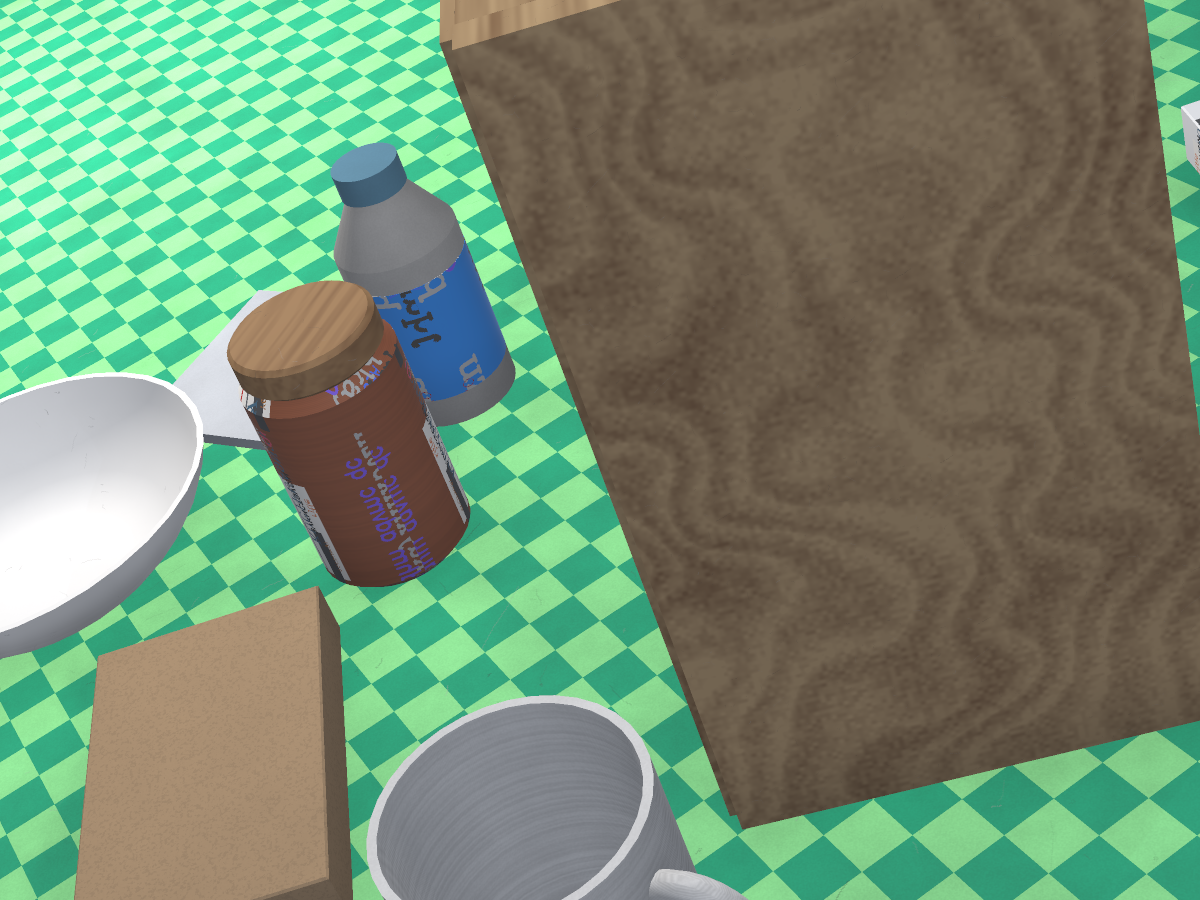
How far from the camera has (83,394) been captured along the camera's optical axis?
36.43 inches

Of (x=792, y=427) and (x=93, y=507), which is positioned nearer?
(x=792, y=427)

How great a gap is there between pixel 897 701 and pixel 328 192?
574 mm

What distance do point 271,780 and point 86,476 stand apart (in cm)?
27.1

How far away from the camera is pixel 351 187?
0.83 m

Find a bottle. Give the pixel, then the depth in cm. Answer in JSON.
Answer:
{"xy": [421, 283], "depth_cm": 84.5}

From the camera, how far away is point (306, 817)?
2.258 feet

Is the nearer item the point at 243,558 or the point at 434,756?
the point at 434,756

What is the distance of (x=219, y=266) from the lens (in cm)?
106.6

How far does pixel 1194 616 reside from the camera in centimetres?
61.3

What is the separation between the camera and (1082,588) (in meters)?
0.60

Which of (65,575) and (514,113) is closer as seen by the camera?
(514,113)

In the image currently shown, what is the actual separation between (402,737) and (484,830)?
150mm

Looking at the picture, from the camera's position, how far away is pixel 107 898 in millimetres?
686

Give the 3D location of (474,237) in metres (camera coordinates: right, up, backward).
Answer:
(-0.065, 0.110, -1.012)

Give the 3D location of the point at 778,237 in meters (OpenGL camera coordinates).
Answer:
(0.047, 0.056, -0.519)

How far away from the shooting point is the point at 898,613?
605 mm

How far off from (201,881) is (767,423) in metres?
0.27
